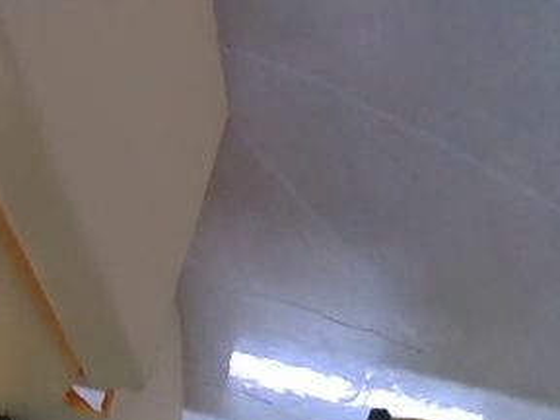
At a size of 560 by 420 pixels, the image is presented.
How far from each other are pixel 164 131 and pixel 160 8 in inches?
0.53

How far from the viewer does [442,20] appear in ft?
0.303

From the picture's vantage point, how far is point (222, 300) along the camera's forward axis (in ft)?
0.365

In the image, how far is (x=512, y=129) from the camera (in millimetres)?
95

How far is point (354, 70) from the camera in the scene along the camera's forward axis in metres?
0.096

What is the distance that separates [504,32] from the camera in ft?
0.300

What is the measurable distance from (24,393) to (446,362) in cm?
5.6

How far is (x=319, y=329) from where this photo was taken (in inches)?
4.32

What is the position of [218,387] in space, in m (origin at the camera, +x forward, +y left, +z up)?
(0.116, 0.009, -0.027)

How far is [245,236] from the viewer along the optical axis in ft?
0.351

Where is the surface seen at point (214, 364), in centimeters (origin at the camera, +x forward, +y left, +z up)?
(11.5, 1.0, -2.3)

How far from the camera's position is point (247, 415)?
11.7cm

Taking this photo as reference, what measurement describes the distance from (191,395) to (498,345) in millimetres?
45

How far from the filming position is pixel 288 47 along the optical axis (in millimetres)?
97

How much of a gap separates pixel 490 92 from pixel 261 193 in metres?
0.032

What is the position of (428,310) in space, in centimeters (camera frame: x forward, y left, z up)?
(10.5, -1.9, -1.3)
